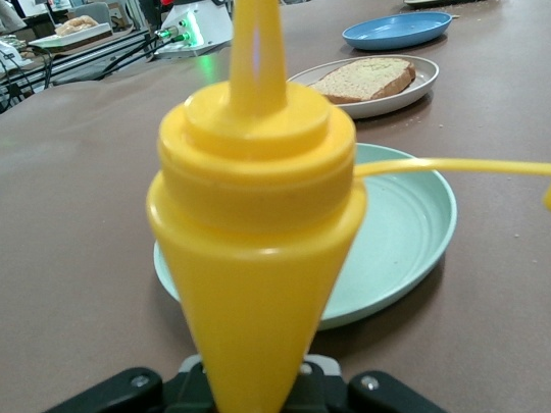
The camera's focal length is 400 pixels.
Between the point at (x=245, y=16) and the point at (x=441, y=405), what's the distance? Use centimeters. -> It comes to 17.2 centimeters.
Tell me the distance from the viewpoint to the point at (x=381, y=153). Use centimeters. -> The point at (x=381, y=153) sits about 31.3 centimeters away.
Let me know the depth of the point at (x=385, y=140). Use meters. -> Estimated at 0.387 meters.
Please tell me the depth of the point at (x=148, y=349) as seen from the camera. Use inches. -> That's 9.0 inches.
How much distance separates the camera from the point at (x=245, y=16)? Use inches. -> It's about 2.5 inches away.
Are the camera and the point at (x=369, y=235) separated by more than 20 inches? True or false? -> false
